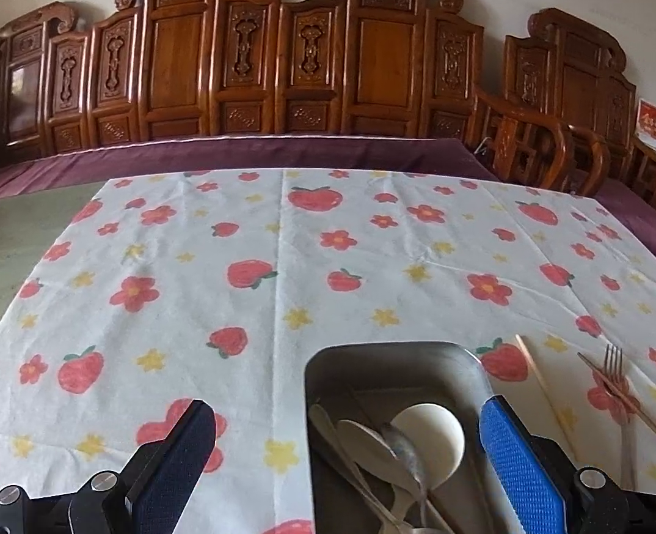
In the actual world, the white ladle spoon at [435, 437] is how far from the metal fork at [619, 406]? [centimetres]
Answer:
21.0 centimetres
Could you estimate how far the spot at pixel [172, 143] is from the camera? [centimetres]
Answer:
109.6 centimetres
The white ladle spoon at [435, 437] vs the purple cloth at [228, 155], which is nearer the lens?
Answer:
The white ladle spoon
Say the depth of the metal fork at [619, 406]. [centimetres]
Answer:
25.9 centimetres
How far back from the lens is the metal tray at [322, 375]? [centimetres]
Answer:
24.6 centimetres
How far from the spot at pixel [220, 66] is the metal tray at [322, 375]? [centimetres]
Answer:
117.9 centimetres
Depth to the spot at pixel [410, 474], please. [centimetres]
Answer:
20.1 centimetres
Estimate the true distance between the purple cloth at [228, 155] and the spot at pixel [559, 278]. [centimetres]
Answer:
87.1 centimetres
